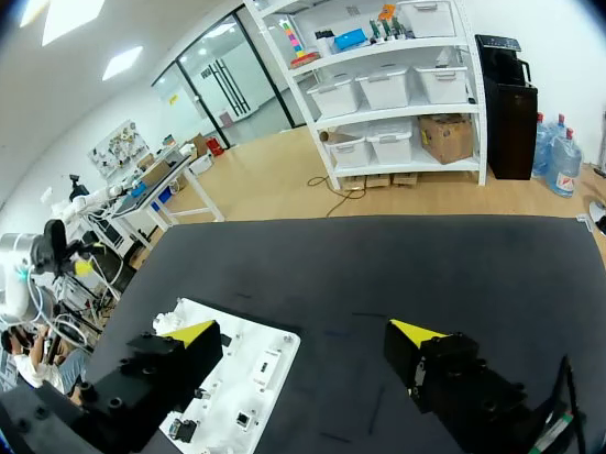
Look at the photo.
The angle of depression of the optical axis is 37°.
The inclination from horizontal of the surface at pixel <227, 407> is 0°.
